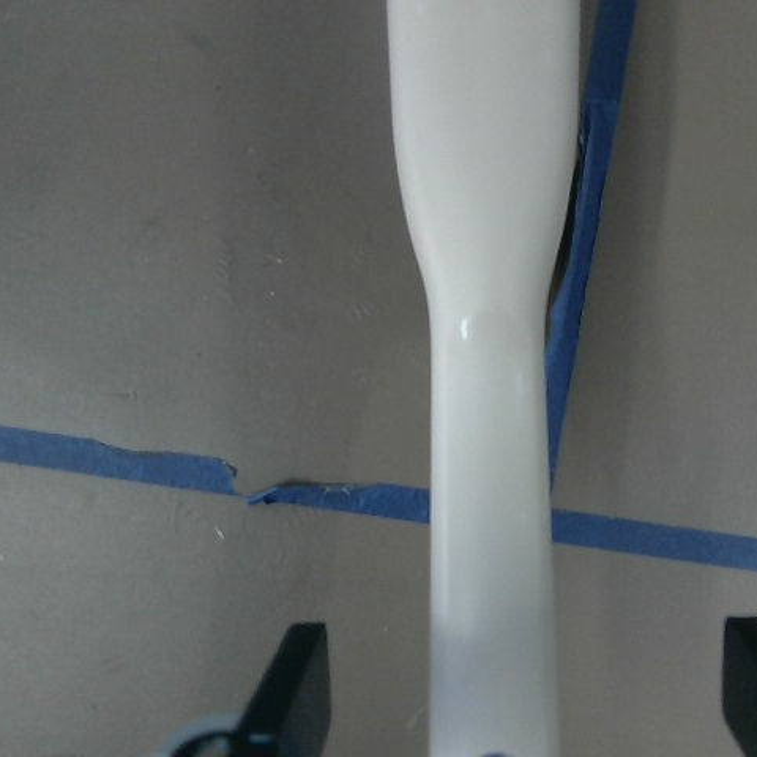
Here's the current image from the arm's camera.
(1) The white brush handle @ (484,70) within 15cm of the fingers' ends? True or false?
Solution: true
